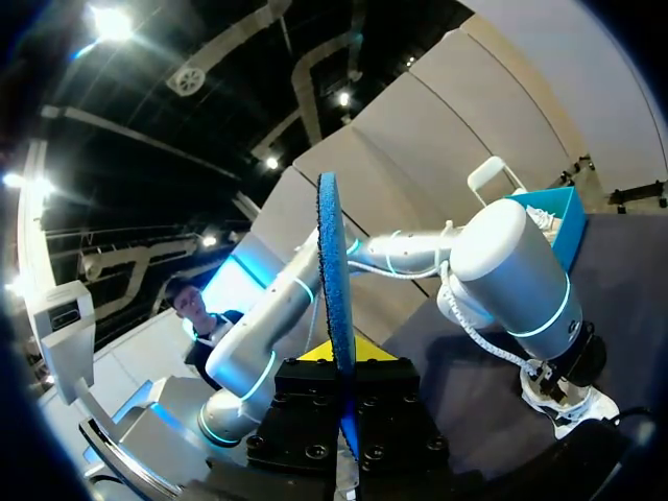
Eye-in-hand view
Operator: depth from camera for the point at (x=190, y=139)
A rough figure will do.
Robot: 308 centimetres
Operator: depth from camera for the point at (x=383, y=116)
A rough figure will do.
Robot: 170 centimetres
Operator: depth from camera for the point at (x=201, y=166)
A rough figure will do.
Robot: 390 centimetres
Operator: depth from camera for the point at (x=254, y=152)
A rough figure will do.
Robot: 471 centimetres
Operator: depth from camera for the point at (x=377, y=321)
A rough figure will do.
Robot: 203 centimetres
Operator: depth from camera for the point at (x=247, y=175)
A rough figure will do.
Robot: 515 centimetres
